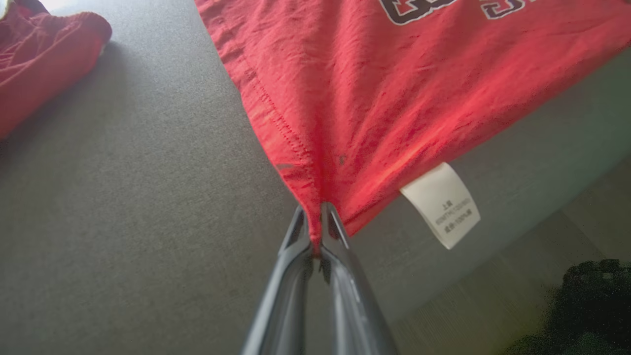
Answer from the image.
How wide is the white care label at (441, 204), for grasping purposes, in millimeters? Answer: ~31mm
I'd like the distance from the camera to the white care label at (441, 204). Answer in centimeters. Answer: ~10.2cm
